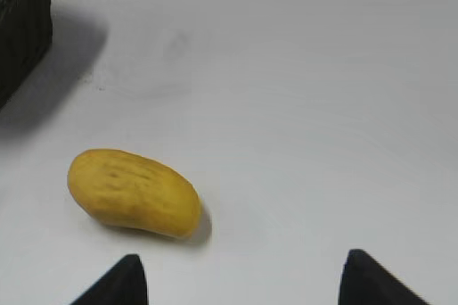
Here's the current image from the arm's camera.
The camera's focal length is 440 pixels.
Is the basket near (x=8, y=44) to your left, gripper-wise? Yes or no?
yes
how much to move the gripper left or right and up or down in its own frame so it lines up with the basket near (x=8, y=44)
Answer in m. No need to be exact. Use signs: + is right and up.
[-0.20, 0.04]
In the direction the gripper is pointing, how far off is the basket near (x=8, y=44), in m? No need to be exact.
0.32
